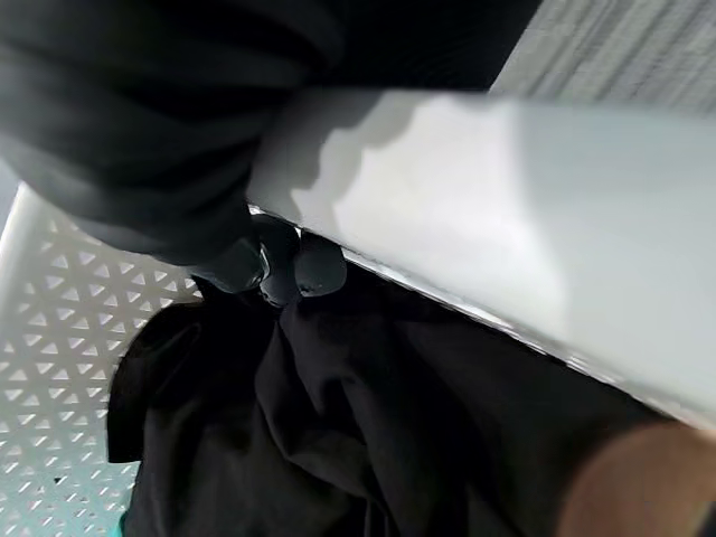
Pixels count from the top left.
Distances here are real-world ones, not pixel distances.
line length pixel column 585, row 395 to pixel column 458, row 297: 43 millimeters.
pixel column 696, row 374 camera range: 40 millimeters.
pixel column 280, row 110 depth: 73 millimeters.
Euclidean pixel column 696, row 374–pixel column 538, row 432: 45 millimeters.
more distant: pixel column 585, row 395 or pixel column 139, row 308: Pixel column 139, row 308.
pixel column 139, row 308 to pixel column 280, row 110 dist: 128 millimeters.
